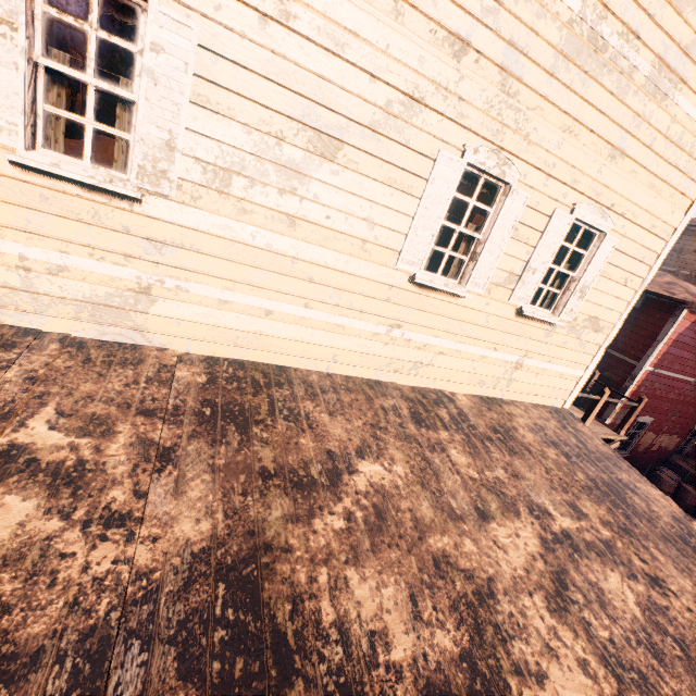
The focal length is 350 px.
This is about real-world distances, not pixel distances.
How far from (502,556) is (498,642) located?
803mm

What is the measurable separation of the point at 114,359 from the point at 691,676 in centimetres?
585

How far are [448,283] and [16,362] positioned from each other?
470 centimetres

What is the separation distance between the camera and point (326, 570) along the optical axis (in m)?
2.51

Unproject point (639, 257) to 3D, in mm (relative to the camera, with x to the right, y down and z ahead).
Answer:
(4782, -1487, 5699)

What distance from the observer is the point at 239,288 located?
394cm

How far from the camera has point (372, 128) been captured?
3.63 meters

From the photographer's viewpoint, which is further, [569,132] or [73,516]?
[569,132]

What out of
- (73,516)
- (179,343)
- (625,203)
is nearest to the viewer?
(73,516)

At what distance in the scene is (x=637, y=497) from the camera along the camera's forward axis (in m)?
4.98

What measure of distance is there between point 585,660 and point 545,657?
390 mm

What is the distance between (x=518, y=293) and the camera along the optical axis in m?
5.18

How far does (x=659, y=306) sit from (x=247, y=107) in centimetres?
1274

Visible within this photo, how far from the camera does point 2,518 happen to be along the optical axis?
2.09m

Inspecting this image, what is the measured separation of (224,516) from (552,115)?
18.1 feet

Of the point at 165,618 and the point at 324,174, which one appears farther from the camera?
the point at 324,174

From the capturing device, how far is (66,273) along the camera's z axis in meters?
3.37

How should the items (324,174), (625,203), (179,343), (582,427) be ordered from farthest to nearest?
1. (582,427)
2. (625,203)
3. (179,343)
4. (324,174)

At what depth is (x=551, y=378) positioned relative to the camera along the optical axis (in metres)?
6.39

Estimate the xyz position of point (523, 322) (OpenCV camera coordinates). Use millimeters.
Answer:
(2790, -406, 5527)

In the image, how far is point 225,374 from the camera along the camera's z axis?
3967mm

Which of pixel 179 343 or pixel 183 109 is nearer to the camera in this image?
pixel 183 109

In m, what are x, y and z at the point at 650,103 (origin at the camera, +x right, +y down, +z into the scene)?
(3.95, -3.18, 4.54)
